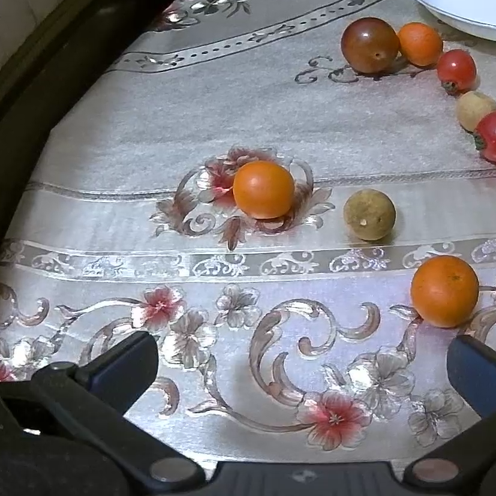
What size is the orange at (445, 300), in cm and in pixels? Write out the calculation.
Real size ~ 3.1 cm
Edges: (445, 255), (445, 327)
Apparent size = 327 - 255 = 72 px
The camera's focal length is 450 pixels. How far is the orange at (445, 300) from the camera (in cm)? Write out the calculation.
Depth = focal length * real size / apparent size = 450 * 3.1 / 72 = 19.4 cm
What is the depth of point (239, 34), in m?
0.380
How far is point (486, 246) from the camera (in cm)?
21.3
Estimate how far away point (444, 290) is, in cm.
17.9
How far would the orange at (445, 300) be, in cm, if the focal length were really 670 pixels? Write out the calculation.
Depth = focal length * real size / apparent size = 670 * 3.1 / 72 = 28.8 cm
